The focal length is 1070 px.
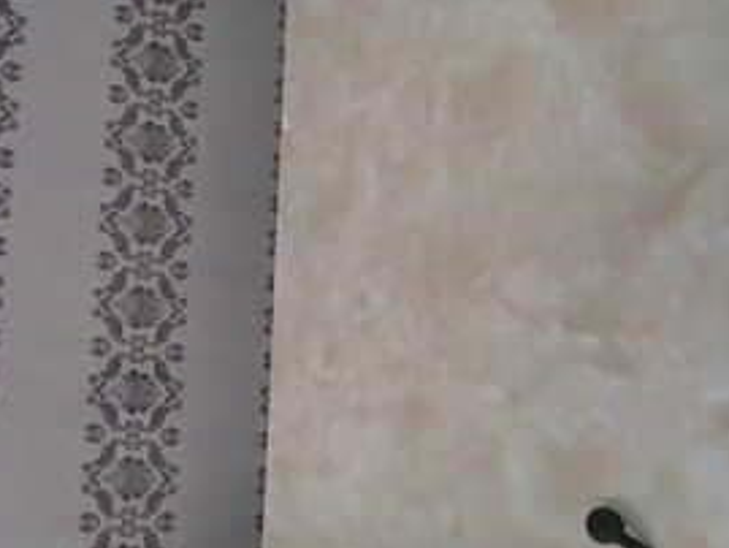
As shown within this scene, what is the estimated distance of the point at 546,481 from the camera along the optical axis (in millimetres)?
498

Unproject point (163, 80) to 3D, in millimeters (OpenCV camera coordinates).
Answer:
(-148, -142, 783)

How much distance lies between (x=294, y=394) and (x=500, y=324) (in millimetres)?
204

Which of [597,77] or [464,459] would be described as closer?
[597,77]

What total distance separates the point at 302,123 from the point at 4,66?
0.206 meters

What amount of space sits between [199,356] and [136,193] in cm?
12.6

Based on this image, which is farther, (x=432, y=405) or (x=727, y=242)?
(x=432, y=405)

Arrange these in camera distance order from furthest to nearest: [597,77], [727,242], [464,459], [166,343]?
[166,343]
[464,459]
[597,77]
[727,242]

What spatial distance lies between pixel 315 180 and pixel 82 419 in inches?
8.95

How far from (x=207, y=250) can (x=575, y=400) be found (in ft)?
1.228

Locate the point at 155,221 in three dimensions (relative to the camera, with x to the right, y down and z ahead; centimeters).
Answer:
(-15.1, -3.8, 76.7)

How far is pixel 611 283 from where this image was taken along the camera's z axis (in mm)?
480

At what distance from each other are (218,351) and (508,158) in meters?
0.319

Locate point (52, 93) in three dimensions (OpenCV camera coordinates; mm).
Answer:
(-216, -125, 734)

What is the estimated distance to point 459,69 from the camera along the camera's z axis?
1.933 ft

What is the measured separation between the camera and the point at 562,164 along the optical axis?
1.685ft

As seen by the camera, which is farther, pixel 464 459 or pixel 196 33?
pixel 196 33

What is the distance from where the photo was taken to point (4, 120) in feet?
2.336

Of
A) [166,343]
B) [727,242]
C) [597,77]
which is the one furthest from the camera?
[166,343]

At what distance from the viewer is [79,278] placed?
73.1 centimetres

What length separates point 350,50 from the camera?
2.256ft

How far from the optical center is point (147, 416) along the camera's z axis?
746mm

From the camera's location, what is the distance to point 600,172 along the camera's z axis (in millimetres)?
493
